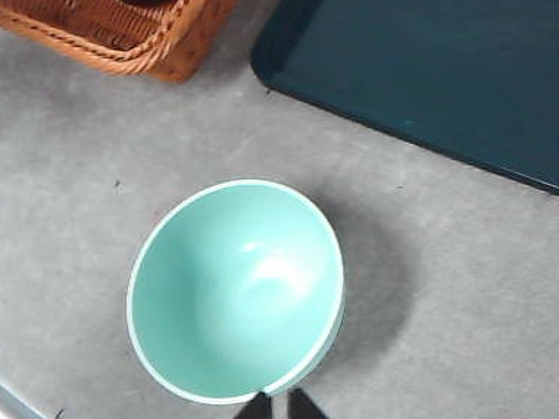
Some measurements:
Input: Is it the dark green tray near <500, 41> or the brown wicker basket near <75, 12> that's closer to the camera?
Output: the dark green tray
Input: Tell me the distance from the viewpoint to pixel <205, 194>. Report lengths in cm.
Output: 37.2 centimetres
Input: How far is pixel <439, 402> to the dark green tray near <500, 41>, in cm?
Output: 21.2 centimetres
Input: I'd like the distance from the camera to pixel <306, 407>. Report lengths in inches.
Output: 4.3 inches
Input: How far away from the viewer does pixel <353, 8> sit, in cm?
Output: 44.8 centimetres
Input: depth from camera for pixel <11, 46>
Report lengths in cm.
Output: 56.0 centimetres
